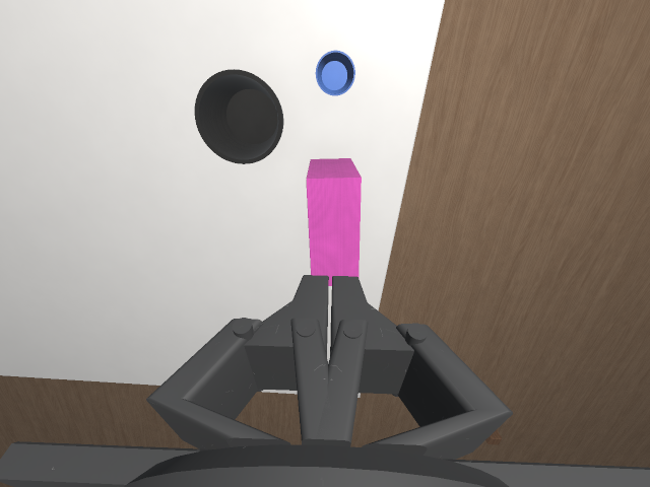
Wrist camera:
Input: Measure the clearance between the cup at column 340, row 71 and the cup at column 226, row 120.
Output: about 2 in
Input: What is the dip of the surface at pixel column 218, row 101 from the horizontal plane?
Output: about 80°
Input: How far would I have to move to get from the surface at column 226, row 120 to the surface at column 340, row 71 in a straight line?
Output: about 6 in
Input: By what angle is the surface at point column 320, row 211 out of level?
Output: about 0°
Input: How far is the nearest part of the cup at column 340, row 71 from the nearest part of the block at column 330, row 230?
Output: about 3 in
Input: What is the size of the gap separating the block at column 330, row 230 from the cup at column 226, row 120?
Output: about 2 in
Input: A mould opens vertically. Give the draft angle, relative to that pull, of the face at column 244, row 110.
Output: about 90°
